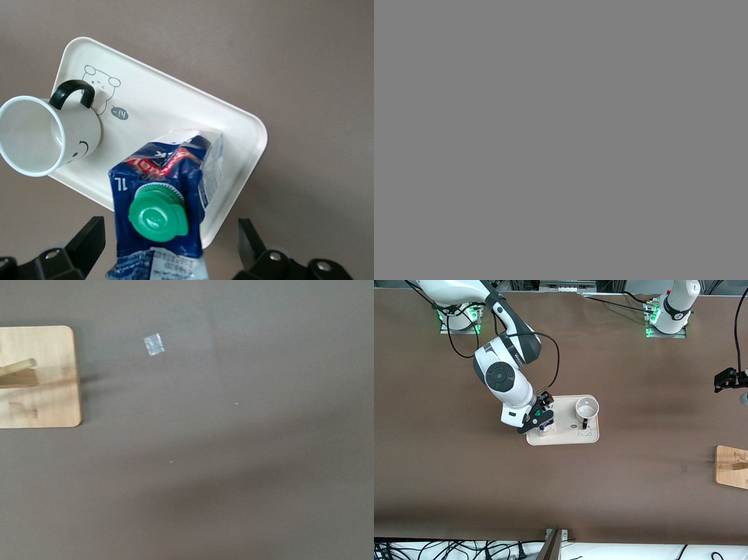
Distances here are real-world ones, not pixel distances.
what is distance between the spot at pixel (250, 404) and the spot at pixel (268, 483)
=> 5.4 inches.
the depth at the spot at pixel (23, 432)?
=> 21.8 inches.
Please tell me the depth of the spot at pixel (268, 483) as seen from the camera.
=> 21.6 inches.
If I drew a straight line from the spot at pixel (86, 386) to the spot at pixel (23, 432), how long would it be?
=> 5.3 inches.
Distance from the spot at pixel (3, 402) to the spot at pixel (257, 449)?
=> 16.5 inches.
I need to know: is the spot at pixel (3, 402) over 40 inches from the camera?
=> Nope.
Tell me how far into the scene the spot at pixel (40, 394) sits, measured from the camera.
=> 21.0 inches.
